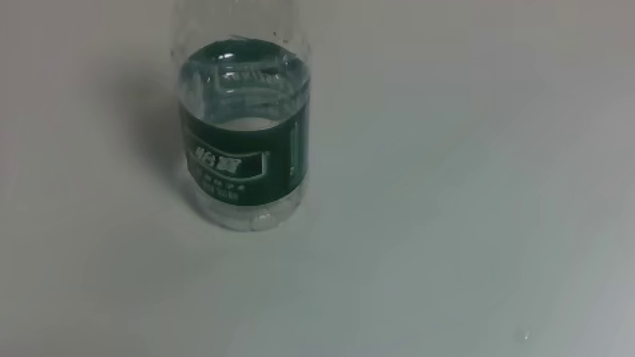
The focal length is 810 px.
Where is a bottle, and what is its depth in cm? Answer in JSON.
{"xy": [241, 54], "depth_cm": 32.7}
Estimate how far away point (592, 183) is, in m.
0.448
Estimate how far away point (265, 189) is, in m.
0.375
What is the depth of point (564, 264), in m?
0.414
